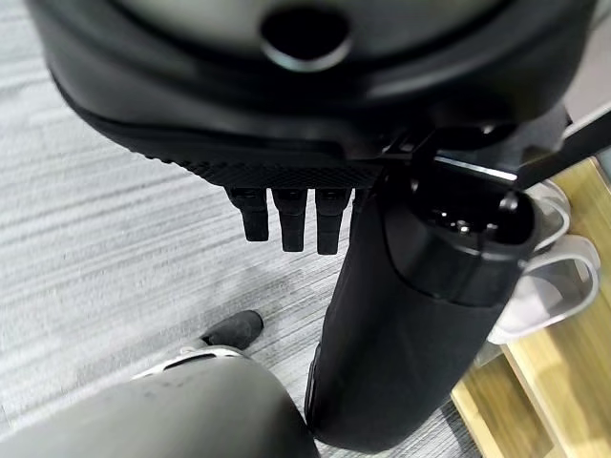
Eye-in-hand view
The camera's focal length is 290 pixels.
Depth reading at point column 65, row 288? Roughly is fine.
49 cm.
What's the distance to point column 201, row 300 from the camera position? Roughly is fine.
53 cm.
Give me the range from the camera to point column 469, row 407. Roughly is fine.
54 cm.
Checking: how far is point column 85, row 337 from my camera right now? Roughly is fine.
48 cm.
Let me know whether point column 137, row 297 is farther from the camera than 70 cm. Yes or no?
No.
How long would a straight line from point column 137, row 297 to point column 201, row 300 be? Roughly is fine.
11 cm.
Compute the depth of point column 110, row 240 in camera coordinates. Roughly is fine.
52 cm.
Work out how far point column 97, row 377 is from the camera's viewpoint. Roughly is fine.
48 cm.
